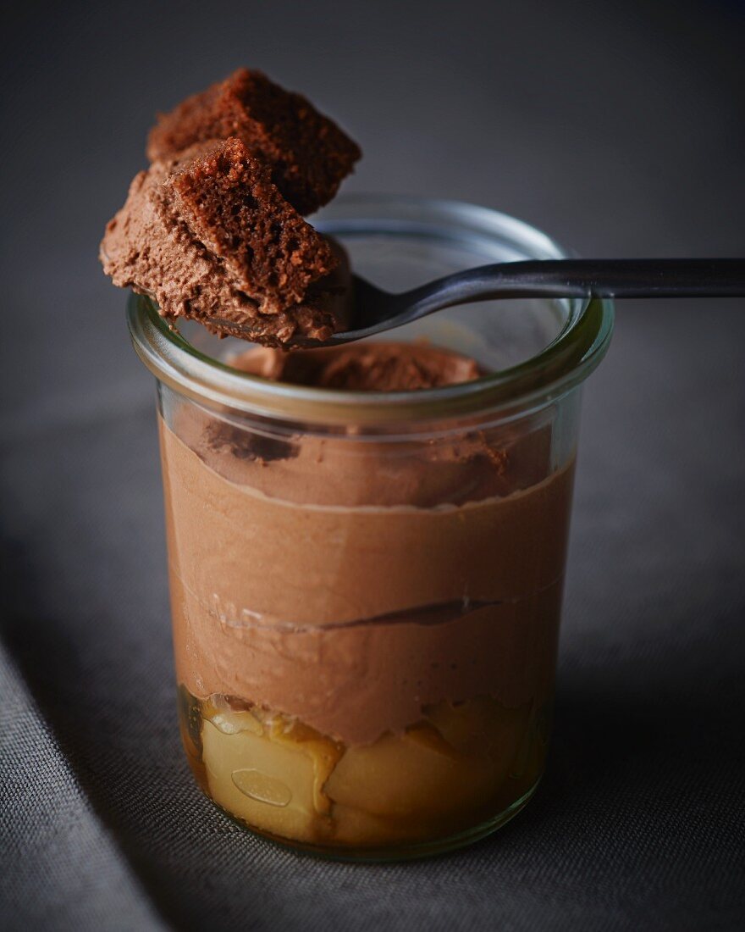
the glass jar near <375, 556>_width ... 5.8cm
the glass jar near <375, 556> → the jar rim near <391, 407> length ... 2.3cm
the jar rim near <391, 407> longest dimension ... 6.7cm
